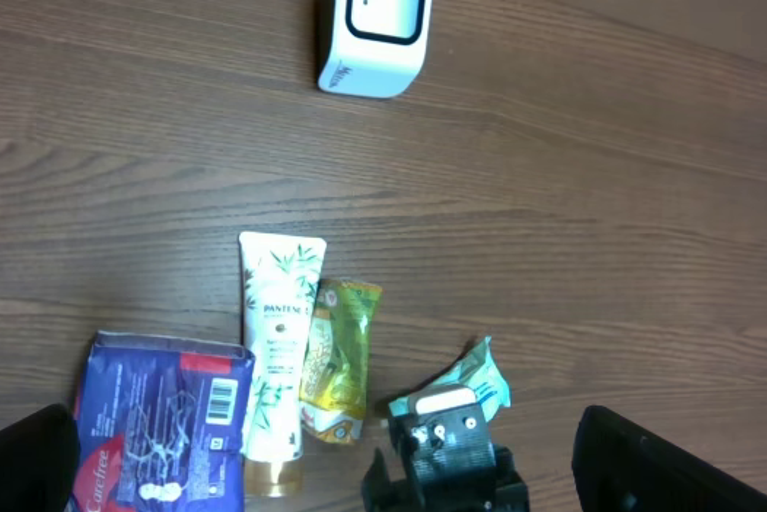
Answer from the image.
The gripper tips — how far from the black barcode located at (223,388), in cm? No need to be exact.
approximately 27 centimetres
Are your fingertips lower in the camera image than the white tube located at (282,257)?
yes
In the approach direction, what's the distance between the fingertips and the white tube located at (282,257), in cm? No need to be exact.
approximately 30 centimetres
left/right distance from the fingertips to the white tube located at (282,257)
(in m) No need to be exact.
0.03 metres left
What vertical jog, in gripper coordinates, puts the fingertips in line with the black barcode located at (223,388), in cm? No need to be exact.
17 centimetres down
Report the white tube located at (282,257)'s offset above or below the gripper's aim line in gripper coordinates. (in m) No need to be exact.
0.10 metres down
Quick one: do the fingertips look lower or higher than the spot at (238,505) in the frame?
higher
